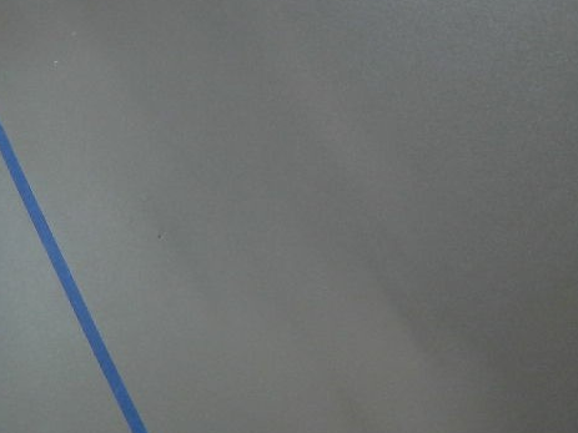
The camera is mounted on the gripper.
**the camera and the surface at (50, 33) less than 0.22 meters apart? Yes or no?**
no

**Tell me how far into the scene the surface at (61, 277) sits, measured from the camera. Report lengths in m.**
Somewhere near 0.351 meters.

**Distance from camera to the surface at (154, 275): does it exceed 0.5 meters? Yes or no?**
no

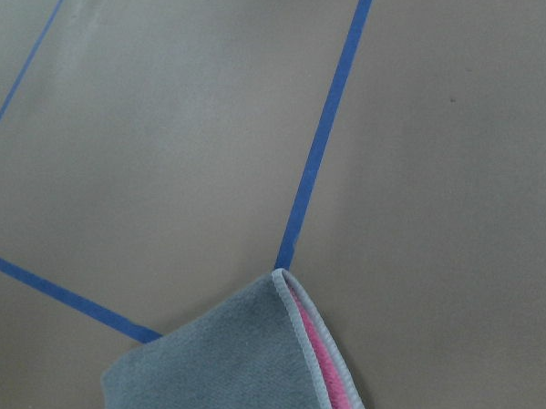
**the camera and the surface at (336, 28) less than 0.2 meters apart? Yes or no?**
no

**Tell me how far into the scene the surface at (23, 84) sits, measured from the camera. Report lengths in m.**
Somewhere near 0.477 meters.

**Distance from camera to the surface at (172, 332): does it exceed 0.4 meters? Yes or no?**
no

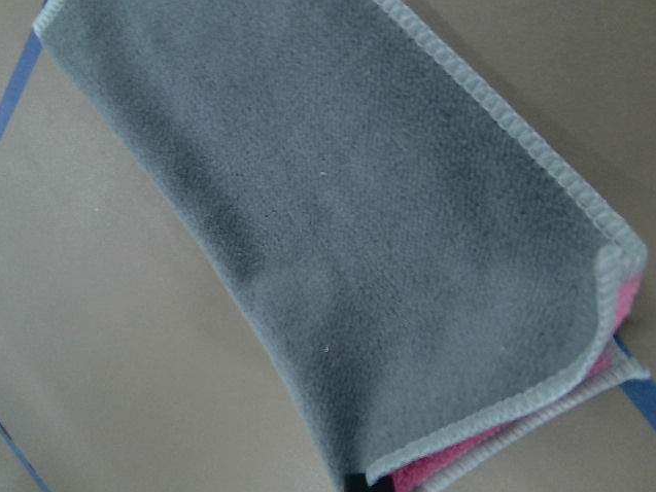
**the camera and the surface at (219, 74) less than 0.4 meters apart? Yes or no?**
yes

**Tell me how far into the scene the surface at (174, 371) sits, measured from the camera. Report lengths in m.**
Somewhere near 0.263 meters.

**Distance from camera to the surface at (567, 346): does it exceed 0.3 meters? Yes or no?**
no

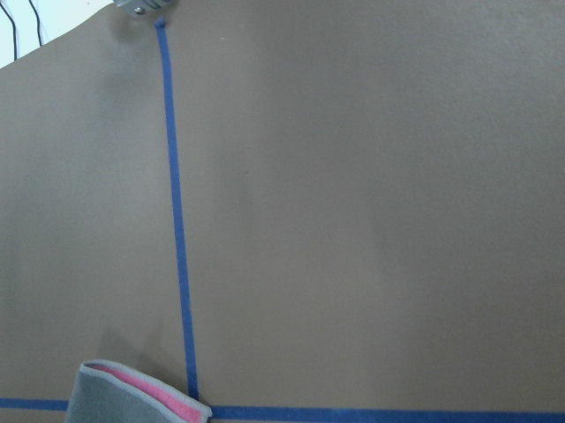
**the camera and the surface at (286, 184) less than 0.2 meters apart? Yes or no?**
no

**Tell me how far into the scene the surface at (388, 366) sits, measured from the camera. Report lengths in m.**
Somewhere near 0.275 meters.

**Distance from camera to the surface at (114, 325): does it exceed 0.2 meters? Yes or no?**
yes

